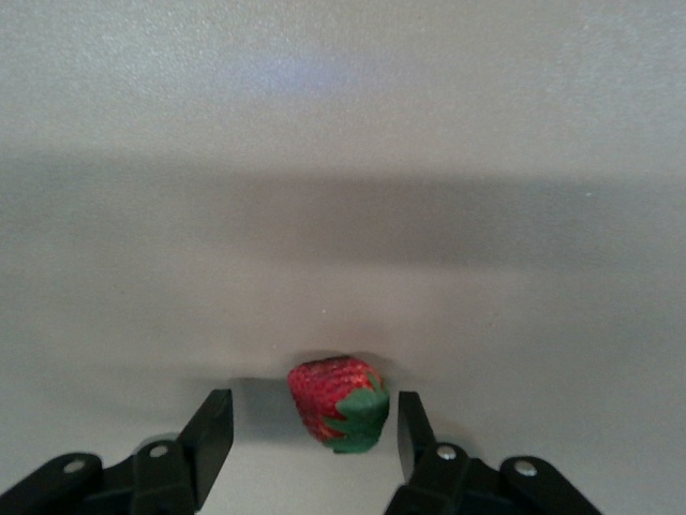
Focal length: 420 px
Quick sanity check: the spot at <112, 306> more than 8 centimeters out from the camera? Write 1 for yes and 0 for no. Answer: 1
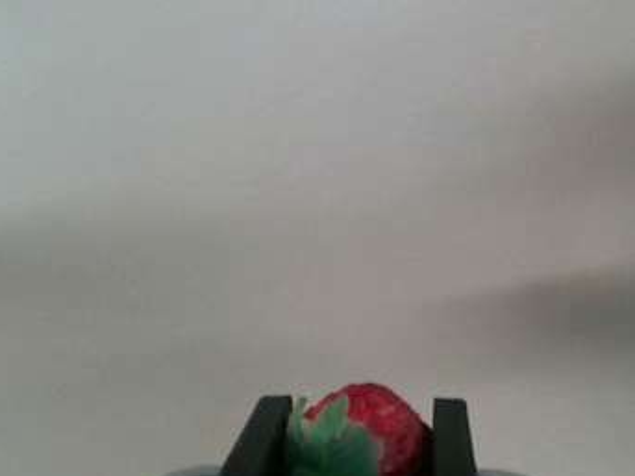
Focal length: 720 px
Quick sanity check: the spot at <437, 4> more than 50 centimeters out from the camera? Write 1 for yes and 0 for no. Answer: 0
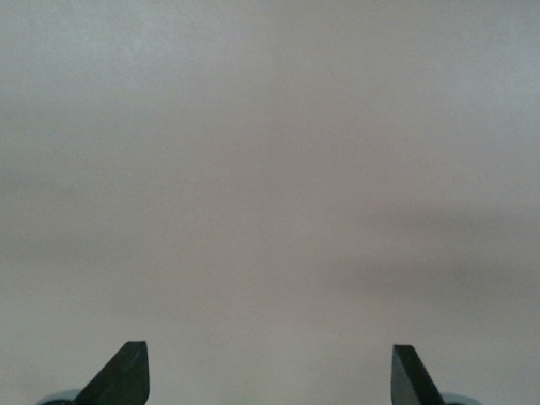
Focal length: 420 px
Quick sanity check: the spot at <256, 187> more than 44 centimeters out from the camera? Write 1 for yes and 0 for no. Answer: 1
